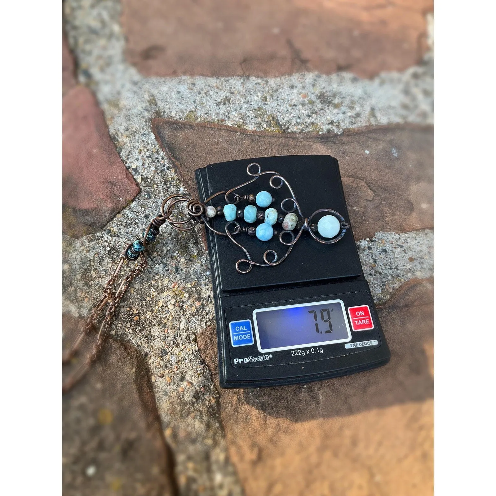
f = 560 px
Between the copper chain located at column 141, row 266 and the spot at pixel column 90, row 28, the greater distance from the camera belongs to the spot at pixel column 90, row 28.
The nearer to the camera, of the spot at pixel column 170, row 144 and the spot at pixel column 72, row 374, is the spot at pixel column 72, row 374.
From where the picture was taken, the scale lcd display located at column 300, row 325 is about 10.2 inches away.
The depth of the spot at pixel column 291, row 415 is 10.9 inches.
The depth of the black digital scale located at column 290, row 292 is 10.4 inches.
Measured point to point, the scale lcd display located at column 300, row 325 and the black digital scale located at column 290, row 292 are 0.6 inches apart.
